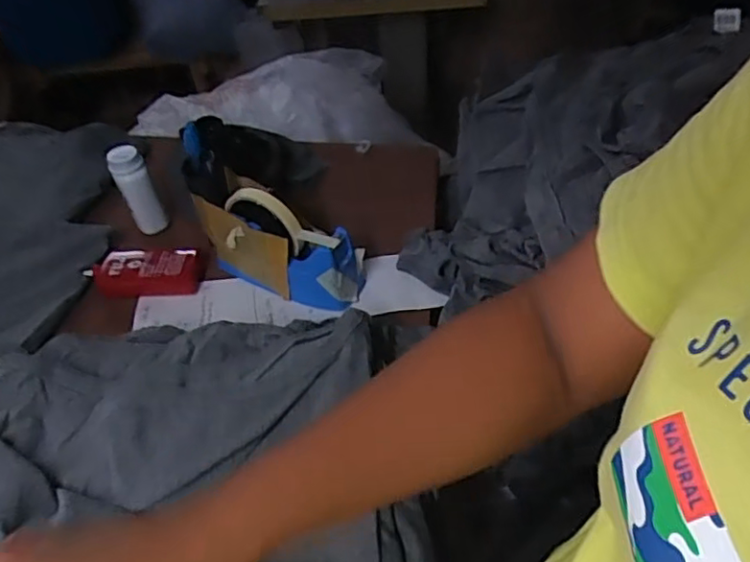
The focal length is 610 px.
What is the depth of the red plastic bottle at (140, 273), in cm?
64.7
